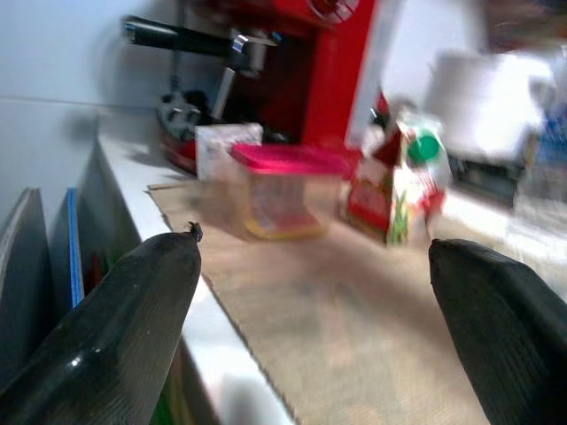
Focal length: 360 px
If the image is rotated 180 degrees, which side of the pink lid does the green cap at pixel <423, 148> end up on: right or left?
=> Left
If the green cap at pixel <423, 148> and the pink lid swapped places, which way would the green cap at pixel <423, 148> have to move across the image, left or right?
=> Left
